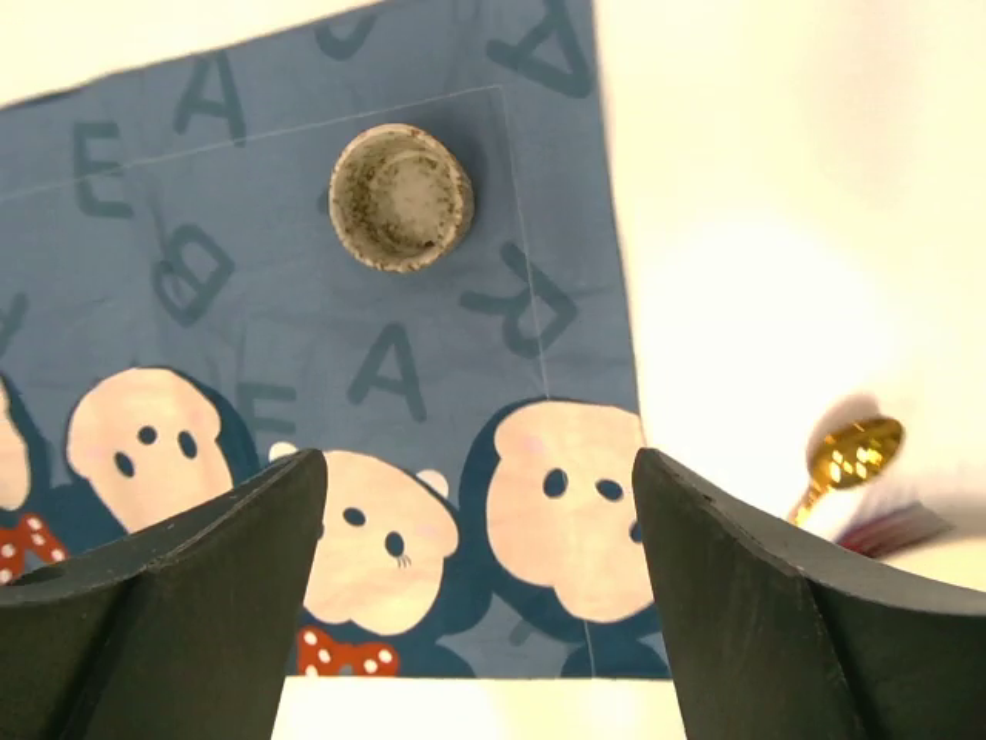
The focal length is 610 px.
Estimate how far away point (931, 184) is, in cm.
28.4
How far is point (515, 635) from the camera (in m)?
0.389
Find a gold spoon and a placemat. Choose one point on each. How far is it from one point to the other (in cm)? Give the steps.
Gold spoon: at (857, 450), depth ≈ 30.3 cm
Placemat: at (193, 330), depth ≈ 39.4 cm
Difference across the image ≈ 38.7 cm
Depth difference = 39.4 - 30.3 = 9.1 cm
Straight-line distance = √(difference across the image² + depth difference²) = √(38.7² + 9.1²) = 39.8 cm
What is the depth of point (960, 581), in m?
0.318
